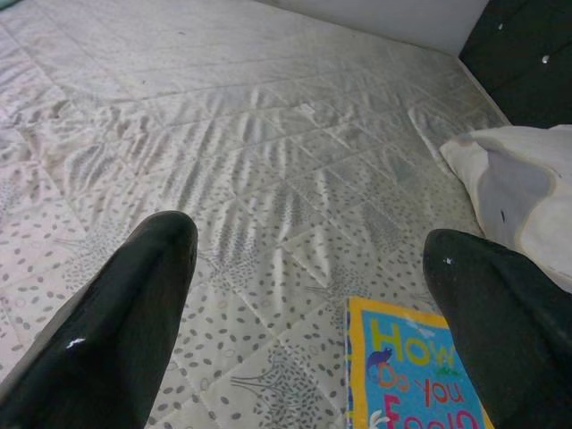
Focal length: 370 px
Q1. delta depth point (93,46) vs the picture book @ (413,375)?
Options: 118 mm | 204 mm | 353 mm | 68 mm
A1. 353 mm

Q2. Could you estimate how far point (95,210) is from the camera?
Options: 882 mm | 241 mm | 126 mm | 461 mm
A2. 461 mm

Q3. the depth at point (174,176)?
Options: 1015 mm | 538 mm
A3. 538 mm

